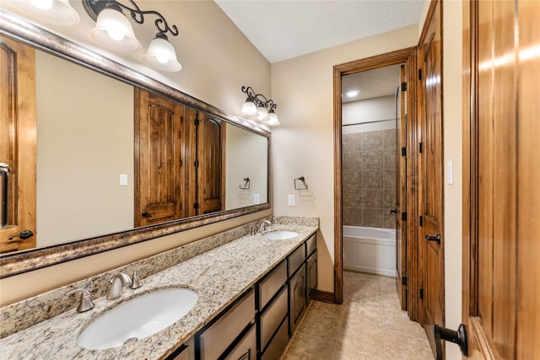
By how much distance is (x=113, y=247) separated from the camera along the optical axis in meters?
1.04

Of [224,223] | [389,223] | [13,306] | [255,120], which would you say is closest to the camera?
[13,306]

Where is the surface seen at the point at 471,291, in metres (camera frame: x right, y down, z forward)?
(0.48, 0.26, 0.53)

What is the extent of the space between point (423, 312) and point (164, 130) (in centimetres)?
246

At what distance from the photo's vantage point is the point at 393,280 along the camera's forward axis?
9.33 ft

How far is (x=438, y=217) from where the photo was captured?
1411 mm

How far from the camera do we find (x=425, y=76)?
1812mm

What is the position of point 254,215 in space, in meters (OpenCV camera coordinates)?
(-0.16, 0.37, 2.29)

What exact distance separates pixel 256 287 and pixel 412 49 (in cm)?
239

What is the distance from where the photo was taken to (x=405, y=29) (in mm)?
2062

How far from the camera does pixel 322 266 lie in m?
2.41

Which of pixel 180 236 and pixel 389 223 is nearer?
pixel 180 236

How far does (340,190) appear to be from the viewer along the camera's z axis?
90.7 inches

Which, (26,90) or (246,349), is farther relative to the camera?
(246,349)

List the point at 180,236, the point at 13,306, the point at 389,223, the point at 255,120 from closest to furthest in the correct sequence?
the point at 13,306
the point at 180,236
the point at 255,120
the point at 389,223

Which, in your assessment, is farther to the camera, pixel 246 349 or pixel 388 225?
pixel 388 225

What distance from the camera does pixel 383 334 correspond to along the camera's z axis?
184cm

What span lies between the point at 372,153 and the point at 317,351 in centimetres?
299

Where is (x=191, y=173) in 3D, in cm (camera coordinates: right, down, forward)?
(-54, -5, 154)

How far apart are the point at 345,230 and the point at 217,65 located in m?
3.15

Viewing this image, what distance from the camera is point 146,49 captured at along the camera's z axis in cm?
125

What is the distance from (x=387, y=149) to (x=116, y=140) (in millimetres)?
3658

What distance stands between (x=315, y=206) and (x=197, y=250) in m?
1.36
